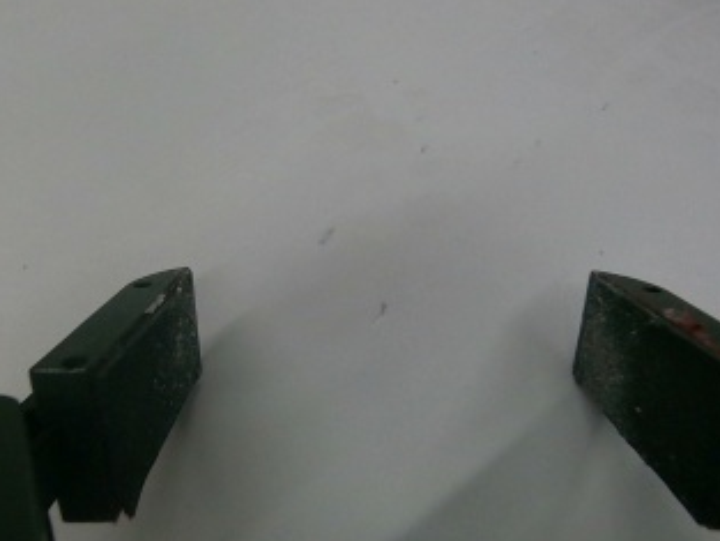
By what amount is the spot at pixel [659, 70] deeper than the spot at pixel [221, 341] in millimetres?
Around 47 millimetres.
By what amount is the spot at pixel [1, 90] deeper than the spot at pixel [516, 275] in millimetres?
Around 21 millimetres.
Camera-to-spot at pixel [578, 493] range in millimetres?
Around 94 millimetres.
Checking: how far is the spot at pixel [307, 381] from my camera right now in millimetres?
Around 102 millimetres.
